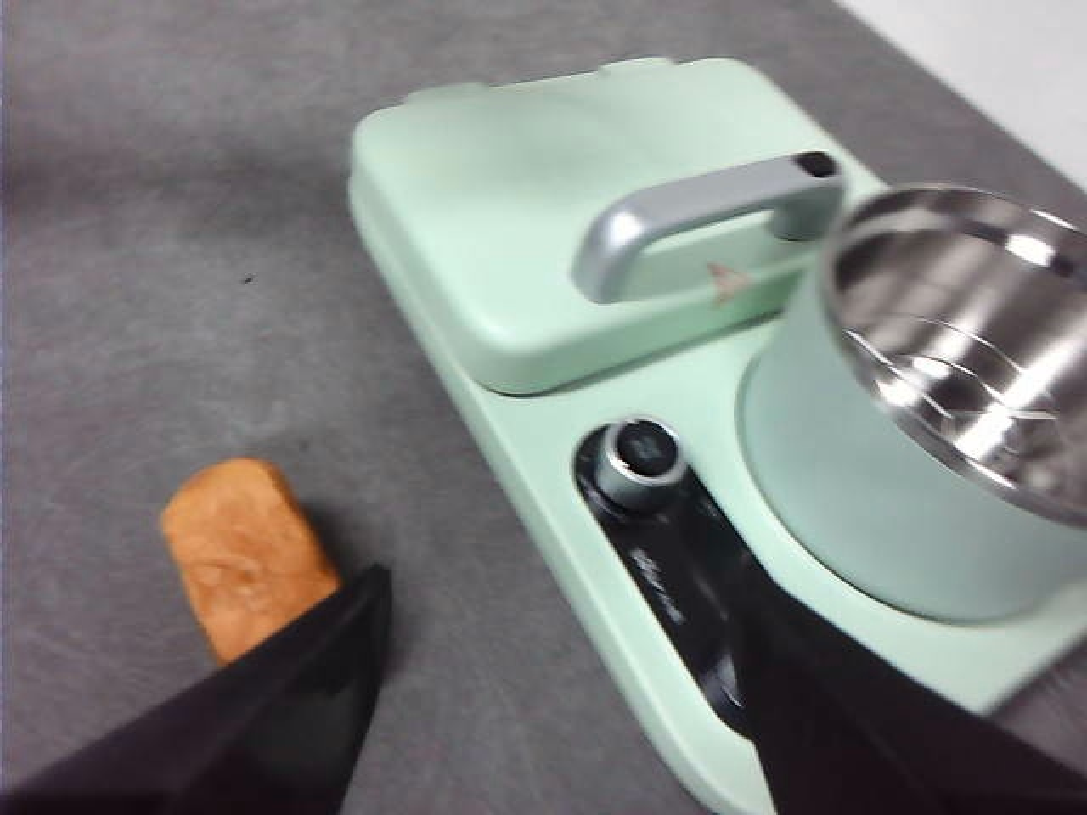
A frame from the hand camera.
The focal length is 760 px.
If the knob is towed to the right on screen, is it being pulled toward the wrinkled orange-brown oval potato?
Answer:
no
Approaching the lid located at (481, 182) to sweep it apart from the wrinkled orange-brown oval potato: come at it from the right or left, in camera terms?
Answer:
left
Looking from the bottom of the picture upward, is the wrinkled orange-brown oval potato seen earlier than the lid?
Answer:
yes
